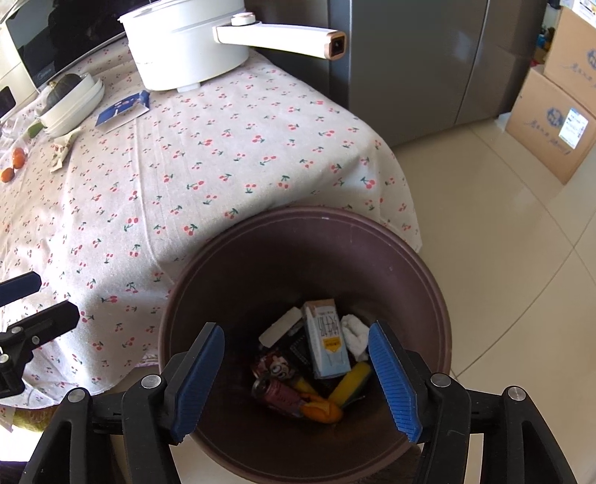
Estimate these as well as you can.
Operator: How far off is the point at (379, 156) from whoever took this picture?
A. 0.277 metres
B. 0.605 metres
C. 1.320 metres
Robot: A
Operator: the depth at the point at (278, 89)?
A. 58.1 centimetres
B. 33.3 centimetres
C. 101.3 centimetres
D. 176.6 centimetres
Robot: B
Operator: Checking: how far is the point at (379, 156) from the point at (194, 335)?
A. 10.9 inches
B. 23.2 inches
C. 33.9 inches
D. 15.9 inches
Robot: A
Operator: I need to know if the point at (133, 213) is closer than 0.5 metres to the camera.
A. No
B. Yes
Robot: B
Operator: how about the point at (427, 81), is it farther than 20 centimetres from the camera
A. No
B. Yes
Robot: B
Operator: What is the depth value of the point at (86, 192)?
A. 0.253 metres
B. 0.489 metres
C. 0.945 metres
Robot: A
